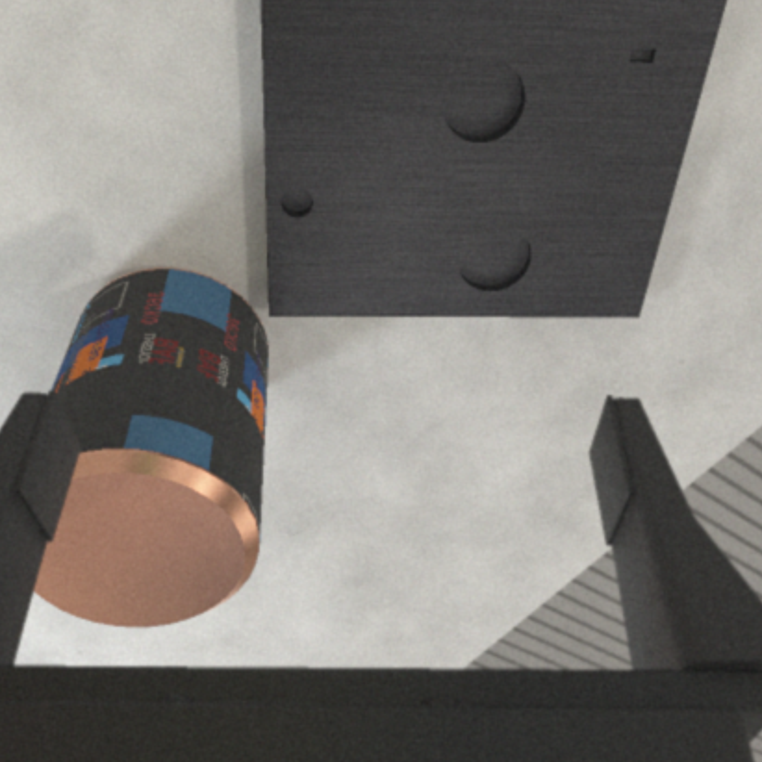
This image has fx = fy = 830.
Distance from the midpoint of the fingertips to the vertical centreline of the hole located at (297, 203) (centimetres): 2.7 cm
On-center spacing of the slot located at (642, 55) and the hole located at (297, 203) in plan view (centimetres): 12.4 cm
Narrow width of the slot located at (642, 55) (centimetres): 0.4 cm
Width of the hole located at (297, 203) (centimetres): 1.1 cm
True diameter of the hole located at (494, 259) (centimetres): 2.8 cm
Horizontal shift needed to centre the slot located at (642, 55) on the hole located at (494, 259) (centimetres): 8.5 cm
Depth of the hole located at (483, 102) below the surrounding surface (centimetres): 0.6 cm
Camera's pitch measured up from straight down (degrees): 37 degrees
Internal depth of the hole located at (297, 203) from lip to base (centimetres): 0.5 cm
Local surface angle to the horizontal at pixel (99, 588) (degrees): 0 degrees
